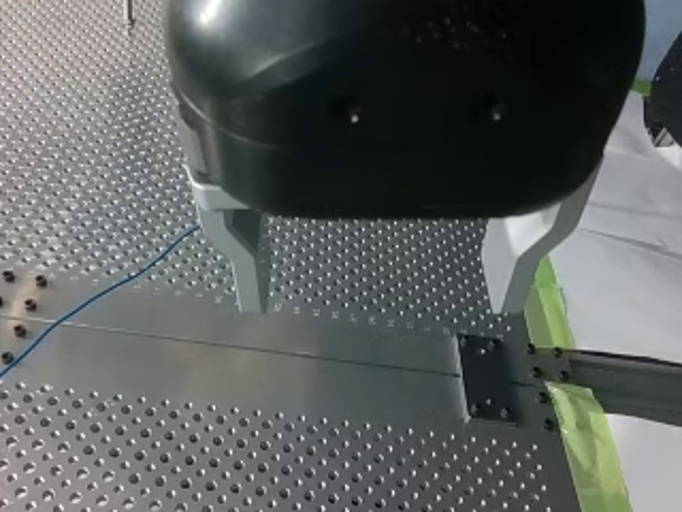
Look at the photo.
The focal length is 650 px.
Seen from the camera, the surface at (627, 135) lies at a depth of 108.3 centimeters.
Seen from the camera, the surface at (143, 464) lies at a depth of 51.5 centimeters.
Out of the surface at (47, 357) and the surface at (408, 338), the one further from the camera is the surface at (408, 338).
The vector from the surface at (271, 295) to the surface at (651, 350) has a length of 42.7 centimeters.
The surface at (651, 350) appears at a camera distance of 72.8 centimeters.
